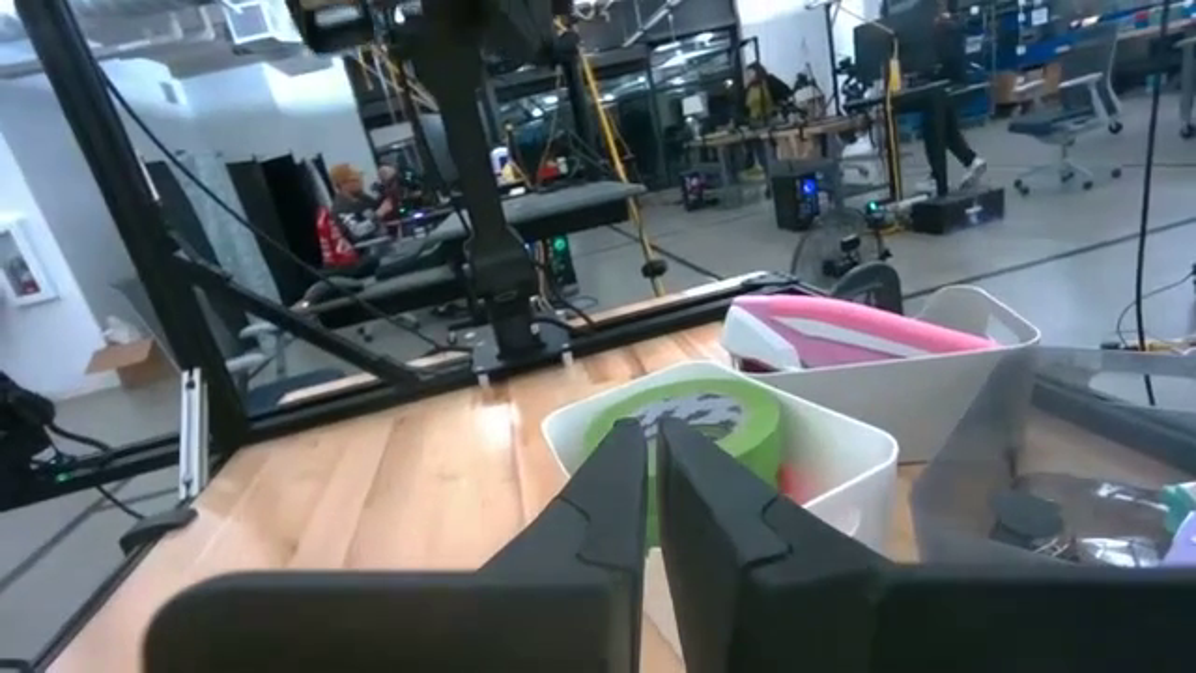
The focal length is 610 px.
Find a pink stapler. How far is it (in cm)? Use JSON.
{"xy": [791, 333], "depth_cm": 43.2}
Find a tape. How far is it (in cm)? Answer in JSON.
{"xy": [729, 408], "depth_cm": 37.1}
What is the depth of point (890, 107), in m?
3.793
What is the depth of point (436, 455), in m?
0.593
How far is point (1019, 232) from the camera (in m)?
3.751
